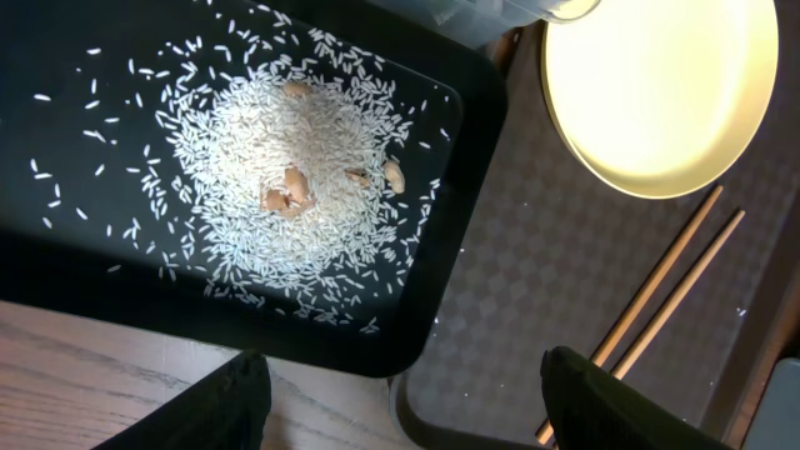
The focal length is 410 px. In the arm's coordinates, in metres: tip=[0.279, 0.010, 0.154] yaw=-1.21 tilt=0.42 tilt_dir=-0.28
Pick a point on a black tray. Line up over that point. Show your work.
Black tray: at (54, 276)
Going straight down, the gripper lands at: (333, 248)
Error right in the image ≈ -0.145 m
Error up in the image ≈ -0.008 m
Image right, in the arm's axes = (cos(yaw), sin(yaw)) = (cos(-1.21), sin(-1.21)) = (0.353, -0.936)
Image up, in the arm's axes = (-sin(yaw), cos(yaw)) = (0.936, 0.353)
Move = error right · image right + error up · image up = -0.145 · (0.353, -0.936) + (-0.008) · (0.936, 0.353) = (-0.059, 0.133) m
New position = tip + move = (0.279, 0.010) + (-0.059, 0.133) = (0.220, 0.143) m
Distance to move = √((-0.059)² + 0.133²) = 0.145 m
Lined up already (within 0.02 m)? 0.145 ≥ 0.02, so no
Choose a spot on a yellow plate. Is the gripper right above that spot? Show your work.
Yellow plate: at (659, 66)
Going straight down, the gripper lands at: (333, 248)
Error right in the image ≈ 0.228 m
Error up in the image ≈ 0.123 m
Image right, in the arm's axes = (cos(yaw), sin(yaw)) = (cos(-1.21), sin(-1.21)) = (0.353, -0.936)
Image up, in the arm's axes = (-sin(yaw), cos(yaw)) = (0.936, 0.353)
Move = error right · image right + error up · image up = 0.228 · (0.353, -0.936) + 0.123 · (0.936, 0.353) = (0.196, -0.170) m
New position = tip + move = (0.279, 0.010) + (0.196, -0.170) = (0.475, -0.160) m
Distance to move = √(0.196² + (-0.170)²) = 0.259 m
Lined up (within 0.02 m)? 0.259 ≥ 0.02, so no
